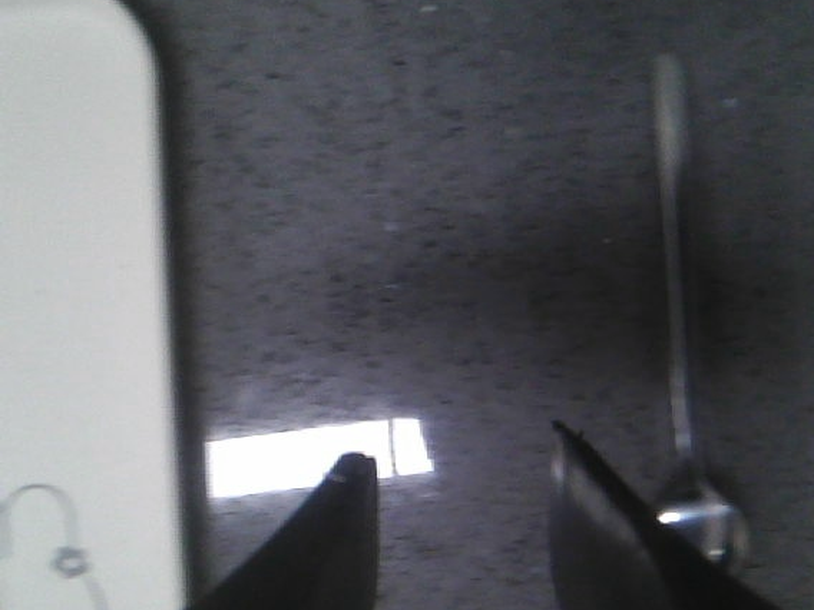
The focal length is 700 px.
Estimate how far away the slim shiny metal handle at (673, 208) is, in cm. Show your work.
True size ≈ 13.3 cm
Edges: (667, 54), (684, 461)
Size in the image = √((684 - 667)² + (461 - 54)²) = 407 px
Depth = focal length · true size / size in the image = 700 · 13.3 / 407 = 22.9 cm
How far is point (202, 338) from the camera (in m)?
0.232
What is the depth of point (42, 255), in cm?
22.9
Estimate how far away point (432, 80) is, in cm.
22.9
